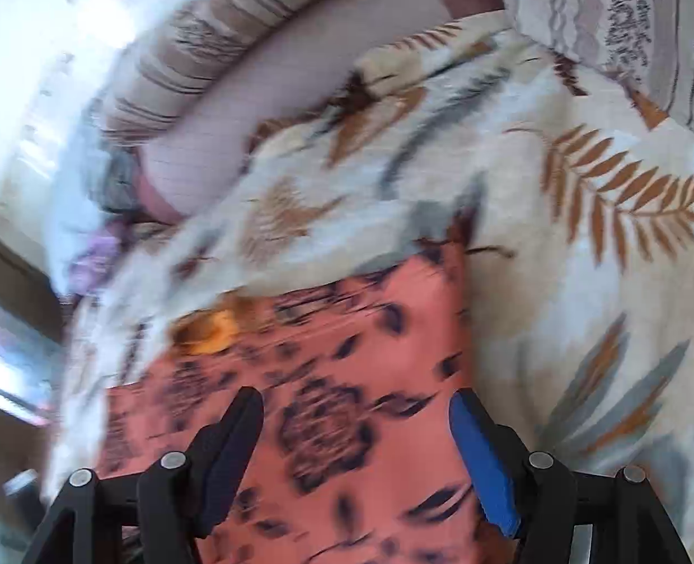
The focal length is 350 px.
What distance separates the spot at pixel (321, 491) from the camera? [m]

0.173 meters.

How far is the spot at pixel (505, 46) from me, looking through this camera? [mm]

352 millimeters.

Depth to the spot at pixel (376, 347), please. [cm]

20.8 centimeters.

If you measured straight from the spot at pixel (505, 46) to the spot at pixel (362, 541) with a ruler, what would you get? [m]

0.545 meters.

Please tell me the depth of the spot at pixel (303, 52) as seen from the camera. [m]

0.451 meters.

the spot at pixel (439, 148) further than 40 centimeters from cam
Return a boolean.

False

